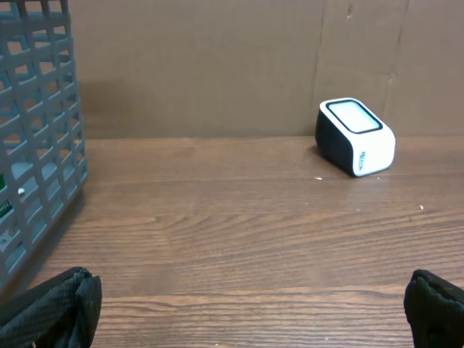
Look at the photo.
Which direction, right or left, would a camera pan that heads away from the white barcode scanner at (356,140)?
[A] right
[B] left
[B] left
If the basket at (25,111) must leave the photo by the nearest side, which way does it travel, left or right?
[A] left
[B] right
[A] left
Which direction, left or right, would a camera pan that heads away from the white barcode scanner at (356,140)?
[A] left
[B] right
[A] left
